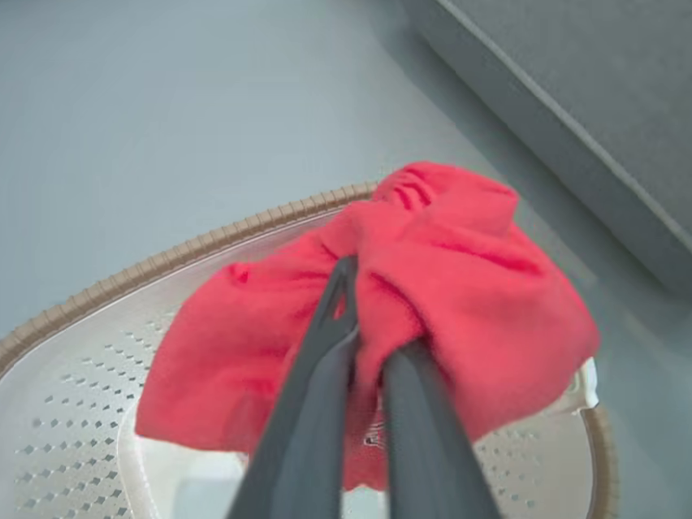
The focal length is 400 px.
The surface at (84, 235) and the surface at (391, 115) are 34.3 centimetres apart.
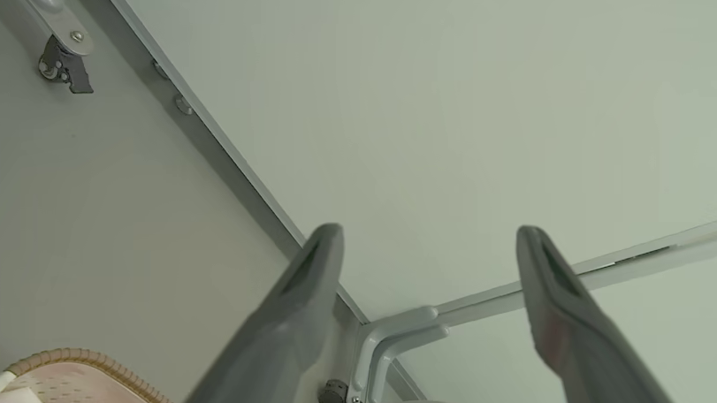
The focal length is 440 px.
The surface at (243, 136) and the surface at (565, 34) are 53.3 centimetres apart.
